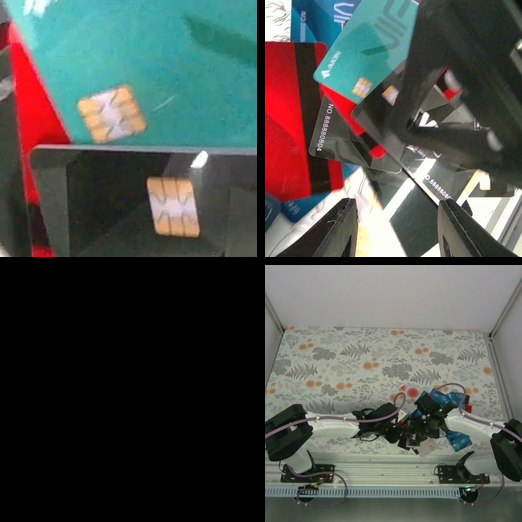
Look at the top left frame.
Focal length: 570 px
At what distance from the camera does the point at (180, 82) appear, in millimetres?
90 millimetres
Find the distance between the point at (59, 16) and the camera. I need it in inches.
3.8 inches
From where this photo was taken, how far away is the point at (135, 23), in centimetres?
9.0 centimetres
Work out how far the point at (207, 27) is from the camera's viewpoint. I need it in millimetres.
84 millimetres
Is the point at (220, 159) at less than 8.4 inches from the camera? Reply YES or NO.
YES
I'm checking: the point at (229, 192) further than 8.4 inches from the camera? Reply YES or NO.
NO
